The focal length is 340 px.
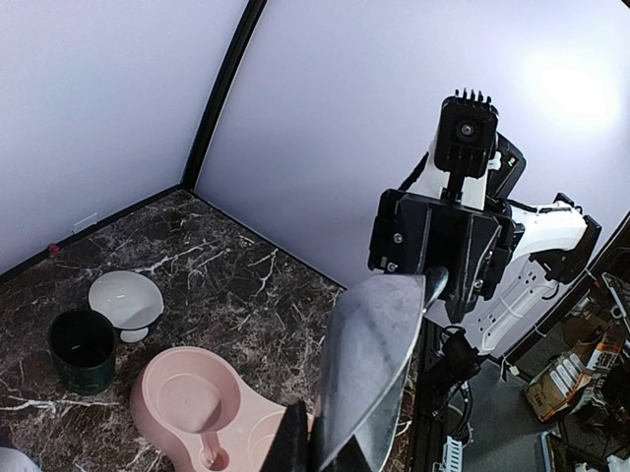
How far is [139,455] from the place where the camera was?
0.318 meters

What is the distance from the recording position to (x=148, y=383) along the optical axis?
36.0 centimetres

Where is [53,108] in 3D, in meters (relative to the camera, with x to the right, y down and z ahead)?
(-0.375, -0.191, 0.377)

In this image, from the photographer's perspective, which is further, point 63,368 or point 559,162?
point 559,162

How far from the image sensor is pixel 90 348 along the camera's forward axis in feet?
1.247

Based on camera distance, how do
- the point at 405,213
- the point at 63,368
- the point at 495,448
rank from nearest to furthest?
the point at 405,213
the point at 63,368
the point at 495,448

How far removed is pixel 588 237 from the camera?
383 millimetres

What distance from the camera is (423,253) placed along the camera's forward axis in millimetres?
182

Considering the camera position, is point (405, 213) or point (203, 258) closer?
point (405, 213)

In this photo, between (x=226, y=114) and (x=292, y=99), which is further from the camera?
(x=226, y=114)

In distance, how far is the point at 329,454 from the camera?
0.062 meters

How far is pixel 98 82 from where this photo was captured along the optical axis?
433 mm

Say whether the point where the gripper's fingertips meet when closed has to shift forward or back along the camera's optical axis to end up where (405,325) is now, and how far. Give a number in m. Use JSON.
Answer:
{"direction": "back", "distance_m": 0.019}

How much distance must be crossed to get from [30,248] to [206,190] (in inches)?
20.50

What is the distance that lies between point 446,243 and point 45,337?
512 millimetres

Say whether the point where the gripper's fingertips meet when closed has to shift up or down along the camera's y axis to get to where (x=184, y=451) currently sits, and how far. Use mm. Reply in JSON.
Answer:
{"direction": "down", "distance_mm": 192}

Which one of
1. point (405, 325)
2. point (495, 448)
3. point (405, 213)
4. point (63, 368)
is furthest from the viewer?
point (495, 448)

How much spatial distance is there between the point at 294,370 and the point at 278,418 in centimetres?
13.3

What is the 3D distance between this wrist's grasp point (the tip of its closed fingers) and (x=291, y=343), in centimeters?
51.3

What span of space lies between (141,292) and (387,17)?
2.303 feet

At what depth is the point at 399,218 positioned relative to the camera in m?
0.218

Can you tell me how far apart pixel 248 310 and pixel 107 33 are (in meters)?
0.533

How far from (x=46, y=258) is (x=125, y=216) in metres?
0.207

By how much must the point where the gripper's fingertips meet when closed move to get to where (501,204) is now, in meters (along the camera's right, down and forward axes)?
(0.184, -0.086, 0.194)

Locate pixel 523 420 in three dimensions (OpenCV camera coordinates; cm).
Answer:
(54.6, 46.3, 64.6)

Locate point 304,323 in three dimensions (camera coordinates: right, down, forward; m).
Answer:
(-0.005, 0.167, 0.645)

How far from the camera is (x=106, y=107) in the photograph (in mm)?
482
